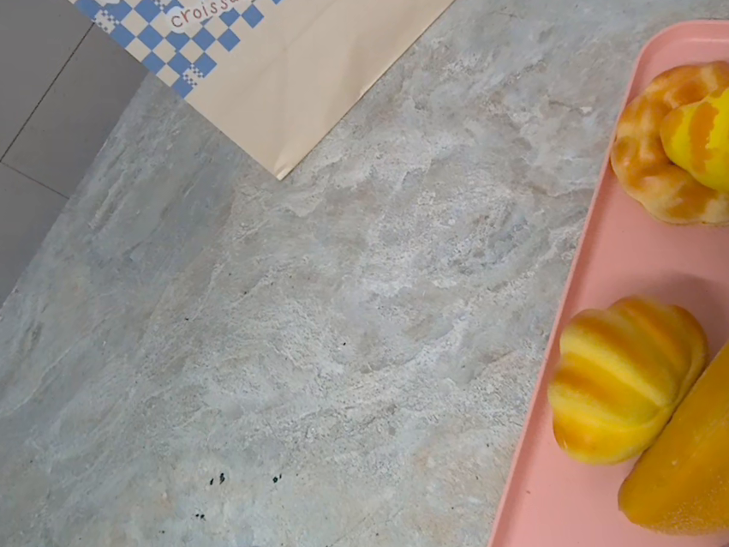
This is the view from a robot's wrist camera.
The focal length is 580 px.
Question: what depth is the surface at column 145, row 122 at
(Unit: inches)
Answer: Around 26.0 in.

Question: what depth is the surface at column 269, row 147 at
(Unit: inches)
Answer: Around 19.5 in.

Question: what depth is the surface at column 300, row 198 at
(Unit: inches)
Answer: Around 19.7 in.

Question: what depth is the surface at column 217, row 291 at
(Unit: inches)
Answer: Around 20.0 in.

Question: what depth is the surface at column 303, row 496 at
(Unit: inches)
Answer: Around 15.6 in.

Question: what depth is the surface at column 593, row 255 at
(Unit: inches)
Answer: Around 13.4 in.

